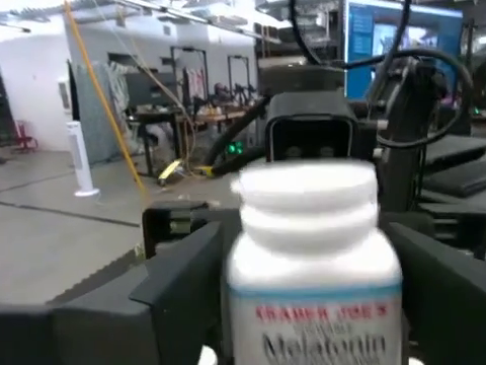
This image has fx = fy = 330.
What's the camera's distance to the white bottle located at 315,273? Close to 8.2 cm.
